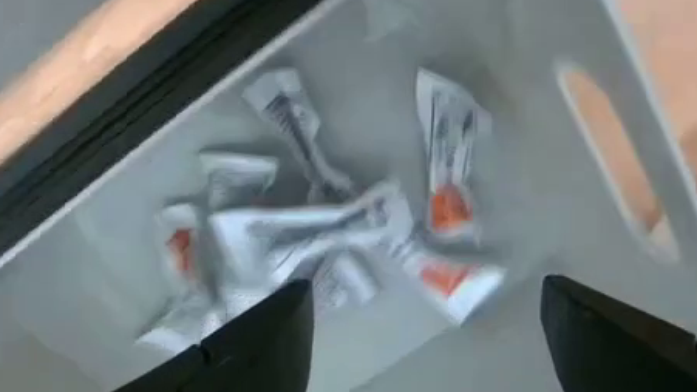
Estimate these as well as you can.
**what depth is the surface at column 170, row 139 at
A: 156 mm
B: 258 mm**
A

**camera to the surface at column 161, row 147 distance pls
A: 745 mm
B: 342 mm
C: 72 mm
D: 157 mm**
D

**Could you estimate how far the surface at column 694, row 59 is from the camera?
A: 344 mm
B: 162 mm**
B

